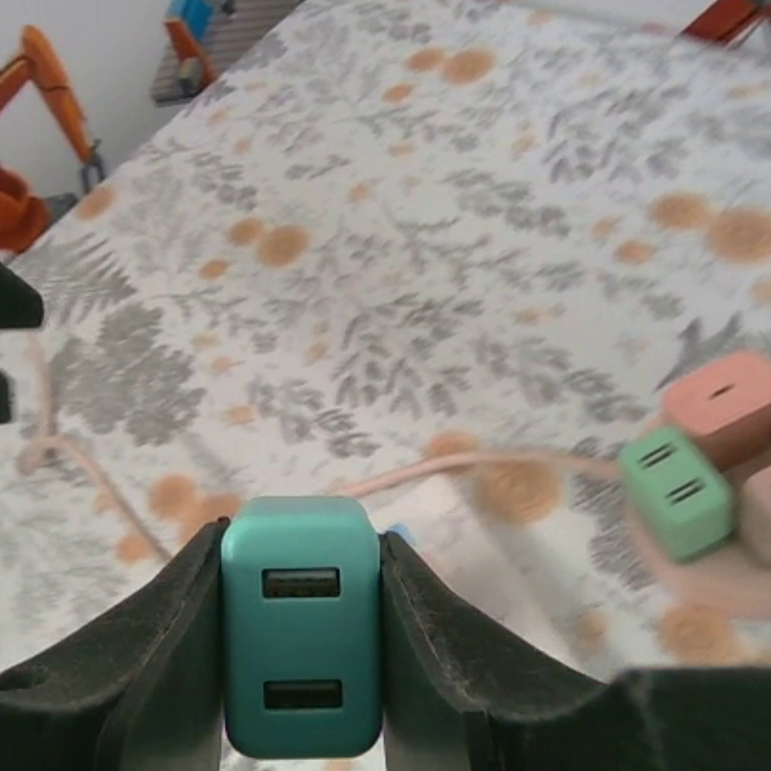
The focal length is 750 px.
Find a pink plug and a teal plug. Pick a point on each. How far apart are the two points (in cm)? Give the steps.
Pink plug: pixel (726, 405), depth ≈ 29.6 cm
Teal plug: pixel (680, 495), depth ≈ 28.2 cm
Offset across the image ≈ 4.3 cm
Depth offset = 29.6 - 28.2 = 1.4 cm
Total distance = √(offset across the image² + depth offset²) = √(4.3² + 1.4²) = 4.5 cm
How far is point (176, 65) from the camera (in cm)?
74.3
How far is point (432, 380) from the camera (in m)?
0.44
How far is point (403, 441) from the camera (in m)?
0.43
